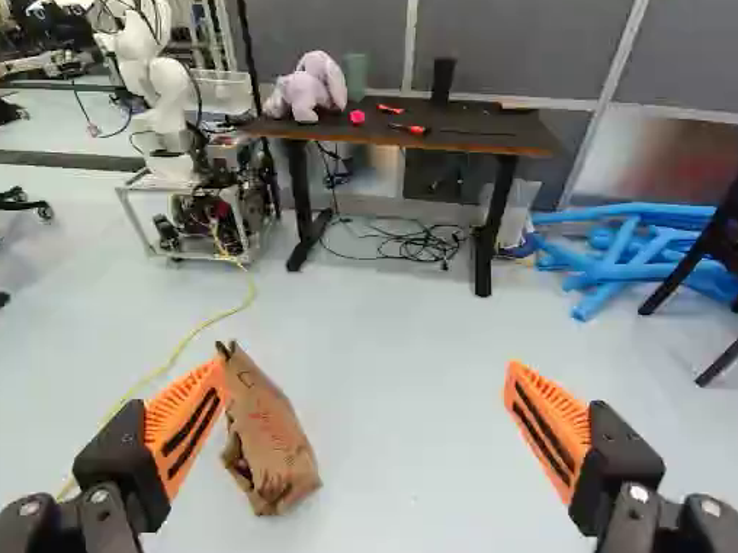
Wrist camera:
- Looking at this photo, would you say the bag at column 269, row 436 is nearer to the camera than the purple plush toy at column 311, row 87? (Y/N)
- Y
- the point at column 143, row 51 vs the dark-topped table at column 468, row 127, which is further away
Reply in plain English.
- That's the dark-topped table at column 468, row 127.
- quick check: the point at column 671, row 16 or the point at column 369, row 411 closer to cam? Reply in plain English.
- The point at column 369, row 411, by the look of it.
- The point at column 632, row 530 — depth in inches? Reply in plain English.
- Its depth is about 3.6 inches.
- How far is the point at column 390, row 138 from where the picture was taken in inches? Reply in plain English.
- Somewhere near 46.8 inches.
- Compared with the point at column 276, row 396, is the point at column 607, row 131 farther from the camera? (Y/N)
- Y
